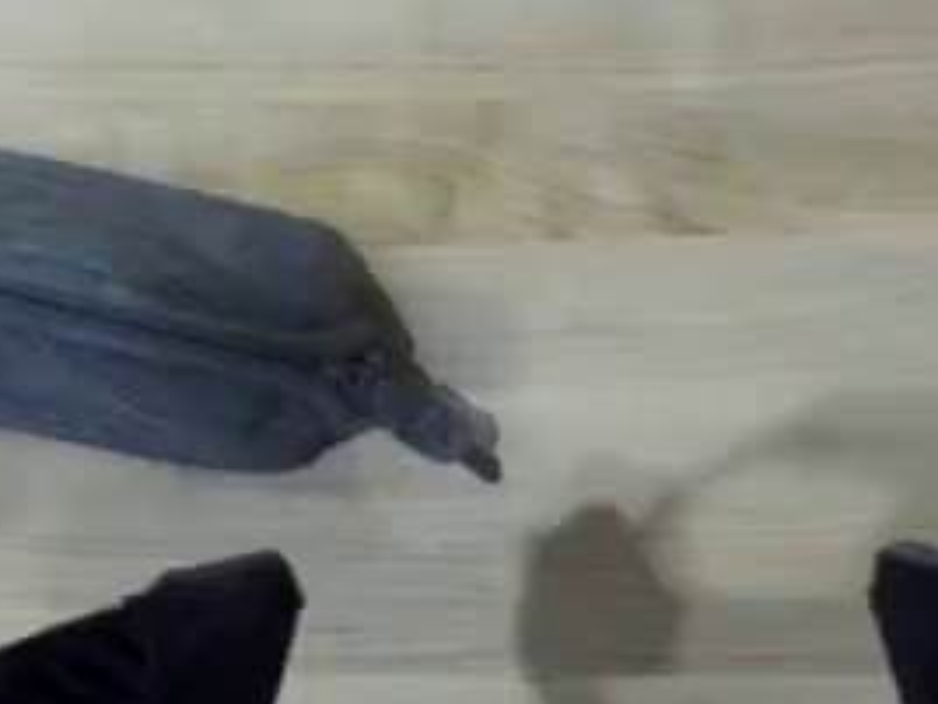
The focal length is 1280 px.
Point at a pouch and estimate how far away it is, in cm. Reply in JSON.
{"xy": [12, 288], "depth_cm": 32.6}
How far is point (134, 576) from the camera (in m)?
0.417
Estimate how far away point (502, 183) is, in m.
0.407
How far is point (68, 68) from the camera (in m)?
0.427
